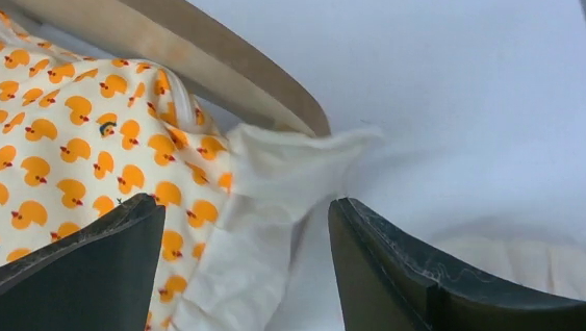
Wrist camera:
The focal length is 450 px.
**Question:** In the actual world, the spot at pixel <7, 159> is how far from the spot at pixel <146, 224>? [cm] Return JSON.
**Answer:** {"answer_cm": 13.8}

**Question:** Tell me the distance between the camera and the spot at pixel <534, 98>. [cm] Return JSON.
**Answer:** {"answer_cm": 36.4}

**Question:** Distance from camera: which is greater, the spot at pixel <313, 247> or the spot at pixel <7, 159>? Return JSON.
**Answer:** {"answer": "spot at pixel <313, 247>"}

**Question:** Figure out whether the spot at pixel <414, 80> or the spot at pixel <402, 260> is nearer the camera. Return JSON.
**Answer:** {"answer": "spot at pixel <402, 260>"}

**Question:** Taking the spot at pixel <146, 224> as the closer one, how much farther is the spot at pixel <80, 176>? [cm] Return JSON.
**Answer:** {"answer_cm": 9.0}

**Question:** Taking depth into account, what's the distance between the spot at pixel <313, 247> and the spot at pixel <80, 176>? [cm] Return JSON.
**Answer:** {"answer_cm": 20.6}

